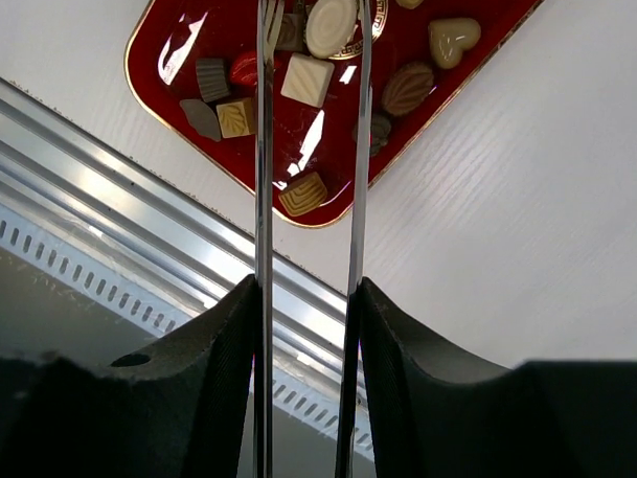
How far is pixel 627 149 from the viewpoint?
25.0cm

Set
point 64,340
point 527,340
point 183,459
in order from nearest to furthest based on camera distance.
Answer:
point 183,459, point 527,340, point 64,340

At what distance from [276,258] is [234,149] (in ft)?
0.286

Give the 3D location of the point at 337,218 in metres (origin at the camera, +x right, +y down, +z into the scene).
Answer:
(0.012, -0.014, 0.266)

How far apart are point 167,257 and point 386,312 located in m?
0.249

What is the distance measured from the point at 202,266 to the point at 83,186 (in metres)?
0.106

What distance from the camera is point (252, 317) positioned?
0.120 meters

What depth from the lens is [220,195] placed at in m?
0.293

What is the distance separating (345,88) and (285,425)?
11.64 inches

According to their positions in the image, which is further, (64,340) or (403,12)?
(64,340)

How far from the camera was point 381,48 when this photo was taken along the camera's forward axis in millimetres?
241

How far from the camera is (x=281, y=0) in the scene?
0.234 meters

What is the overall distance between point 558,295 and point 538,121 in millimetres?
128

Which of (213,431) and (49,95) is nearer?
(213,431)

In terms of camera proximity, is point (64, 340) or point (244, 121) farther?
point (64, 340)

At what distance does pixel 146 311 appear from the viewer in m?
0.340

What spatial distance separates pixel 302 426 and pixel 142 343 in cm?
16.1

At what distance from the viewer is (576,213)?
270mm

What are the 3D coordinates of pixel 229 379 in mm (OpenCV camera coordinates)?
(-20, 31, 90)

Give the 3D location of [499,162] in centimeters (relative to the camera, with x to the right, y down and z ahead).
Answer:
(11.6, -4.9, 26.2)

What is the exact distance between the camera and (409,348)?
84mm

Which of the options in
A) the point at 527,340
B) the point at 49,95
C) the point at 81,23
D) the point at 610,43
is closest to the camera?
the point at 610,43

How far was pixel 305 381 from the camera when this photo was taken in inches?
13.85
